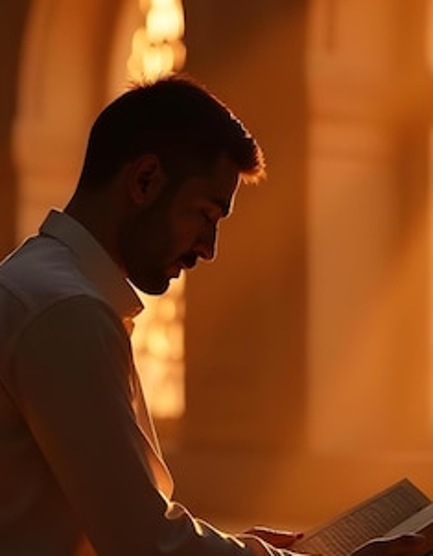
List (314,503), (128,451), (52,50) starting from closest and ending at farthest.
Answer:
(128,451), (314,503), (52,50)

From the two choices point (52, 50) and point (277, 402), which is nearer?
point (277, 402)

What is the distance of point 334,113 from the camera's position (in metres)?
11.9

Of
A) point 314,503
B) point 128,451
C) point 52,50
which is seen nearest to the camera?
point 128,451

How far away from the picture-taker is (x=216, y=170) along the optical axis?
363 cm

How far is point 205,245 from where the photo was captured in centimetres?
365

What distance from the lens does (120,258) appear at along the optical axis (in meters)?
3.68

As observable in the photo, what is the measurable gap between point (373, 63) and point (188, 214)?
8.37 metres

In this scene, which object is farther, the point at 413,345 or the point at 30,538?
the point at 413,345

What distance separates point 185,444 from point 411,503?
29.2 feet

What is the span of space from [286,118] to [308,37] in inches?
16.6

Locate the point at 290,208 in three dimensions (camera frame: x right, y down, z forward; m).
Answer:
(0.37, -0.35, 11.91)

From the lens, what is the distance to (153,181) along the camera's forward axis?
3.64m

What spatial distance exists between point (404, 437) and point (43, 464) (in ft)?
28.0

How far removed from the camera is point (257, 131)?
475 inches

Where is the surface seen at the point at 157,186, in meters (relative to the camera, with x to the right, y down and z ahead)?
(-0.09, -0.14, 3.64)

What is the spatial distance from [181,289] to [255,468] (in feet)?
6.21

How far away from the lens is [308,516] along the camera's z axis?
37.7ft

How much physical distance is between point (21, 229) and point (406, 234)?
3.24m

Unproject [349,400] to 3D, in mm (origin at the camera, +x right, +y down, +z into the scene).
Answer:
(670, 619, 11940)

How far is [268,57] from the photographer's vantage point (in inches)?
473

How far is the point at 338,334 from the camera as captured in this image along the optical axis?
11.9 meters
